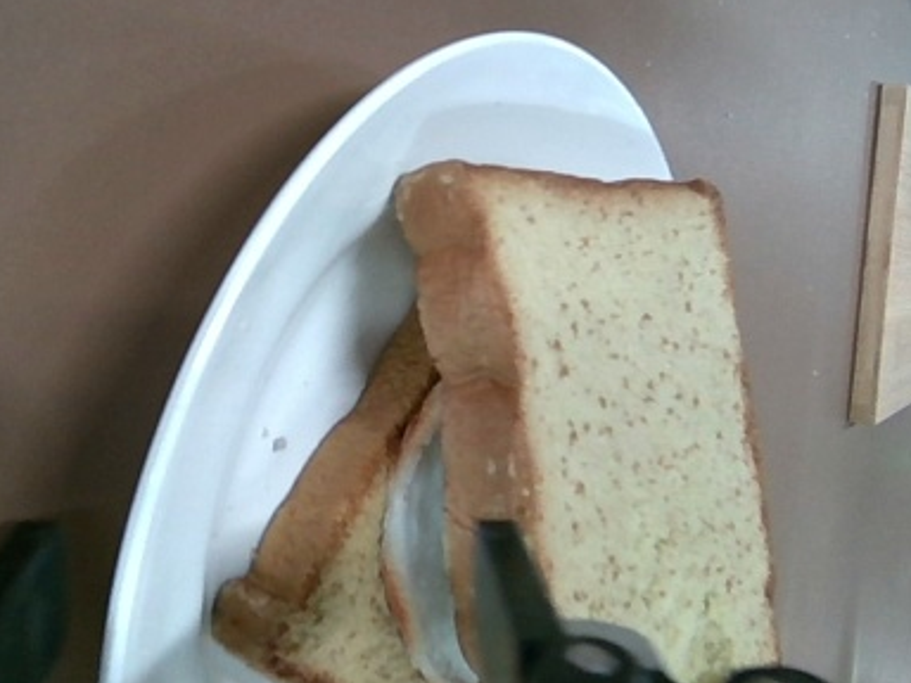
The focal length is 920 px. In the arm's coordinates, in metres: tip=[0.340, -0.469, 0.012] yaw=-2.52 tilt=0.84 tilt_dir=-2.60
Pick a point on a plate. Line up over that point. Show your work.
Plate: at (274, 321)
Where the gripper would land: (233, 540)
Gap right in the image ~ 0.003 m
Gap up in the image ~ 0.043 m
Image right, in the arm's axes = (cos(yaw), sin(yaw)) = (cos(-2.52), sin(-2.52)) = (-0.813, -0.582)
Image up, in the arm's axes = (-sin(yaw), cos(yaw)) = (0.582, -0.813)
Move = gap right * image right + gap up * image up = 0.003 * (-0.813, -0.582) + 0.043 * (0.582, -0.813) = (0.023, -0.037) m
Goal = tip + move = (0.340, -0.469) + (0.023, -0.037) = (0.363, -0.506) m
Distance to move = sqrt(0.023**2 + (-0.037)**2) = 0.044 m
Lined up before the move (within 0.02 m)? 0.044 >= 0.02, so no
